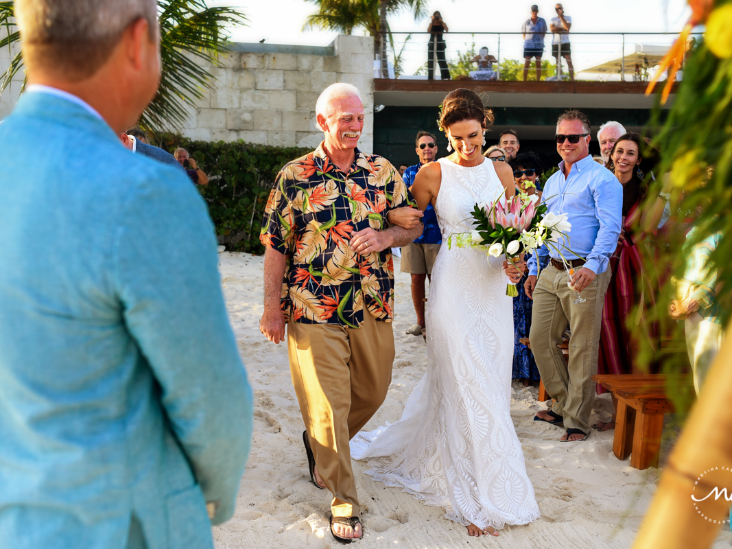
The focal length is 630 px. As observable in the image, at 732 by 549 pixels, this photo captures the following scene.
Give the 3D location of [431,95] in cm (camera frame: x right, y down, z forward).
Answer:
(167, -457, 1600)

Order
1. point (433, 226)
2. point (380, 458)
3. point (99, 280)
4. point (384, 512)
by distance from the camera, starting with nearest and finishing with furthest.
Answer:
point (99, 280)
point (384, 512)
point (380, 458)
point (433, 226)

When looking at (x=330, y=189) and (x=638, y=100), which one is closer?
(x=330, y=189)

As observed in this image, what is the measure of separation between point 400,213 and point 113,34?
2536 millimetres

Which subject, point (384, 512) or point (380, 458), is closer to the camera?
point (384, 512)

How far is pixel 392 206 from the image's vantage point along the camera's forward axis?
3.65m

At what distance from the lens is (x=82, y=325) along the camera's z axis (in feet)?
3.48

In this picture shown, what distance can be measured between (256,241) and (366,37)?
4819mm

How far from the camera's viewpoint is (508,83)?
15063 mm

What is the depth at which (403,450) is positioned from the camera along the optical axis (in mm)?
4120

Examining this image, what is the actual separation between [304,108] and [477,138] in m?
9.40

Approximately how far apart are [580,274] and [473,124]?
54.8 inches

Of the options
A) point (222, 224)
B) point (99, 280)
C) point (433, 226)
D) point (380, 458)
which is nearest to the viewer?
point (99, 280)

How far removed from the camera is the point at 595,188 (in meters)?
4.46

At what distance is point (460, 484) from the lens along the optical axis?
11.6 ft

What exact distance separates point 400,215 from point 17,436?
8.76 ft

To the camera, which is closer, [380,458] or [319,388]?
[319,388]

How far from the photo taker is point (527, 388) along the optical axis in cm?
583

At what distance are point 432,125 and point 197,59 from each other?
24.0ft

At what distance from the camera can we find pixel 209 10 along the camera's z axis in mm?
6781

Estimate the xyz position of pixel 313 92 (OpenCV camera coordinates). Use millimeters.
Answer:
(-1066, -3664, 12656)

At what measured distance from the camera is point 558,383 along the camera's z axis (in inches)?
193

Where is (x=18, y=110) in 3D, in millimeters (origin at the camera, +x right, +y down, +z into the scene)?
(-642, -303, 1161)
